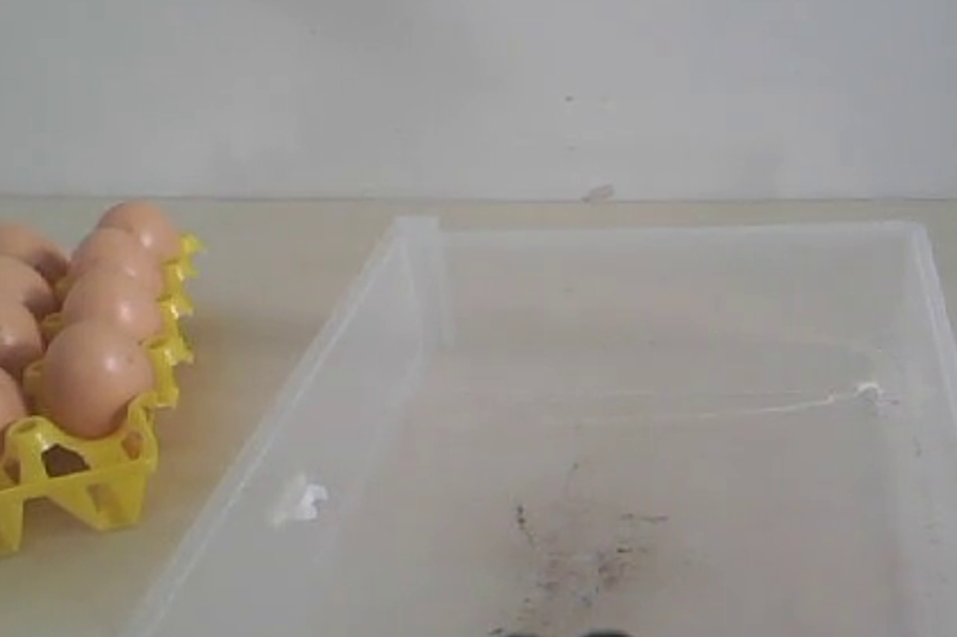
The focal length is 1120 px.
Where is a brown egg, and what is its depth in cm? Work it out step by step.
Location: (92, 375)
Edge pixels: (52, 418), (129, 337)
Span in the image = sqrt((129 - 52)**2 + (418 - 337)**2) = 112 px
Physical span ~ 4.6 cm
Depth = focal length * physical span / span in the image = 1120 * 4.6 / 112 = 46.0 cm
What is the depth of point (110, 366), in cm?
47.3
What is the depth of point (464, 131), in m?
0.703
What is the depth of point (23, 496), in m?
0.455
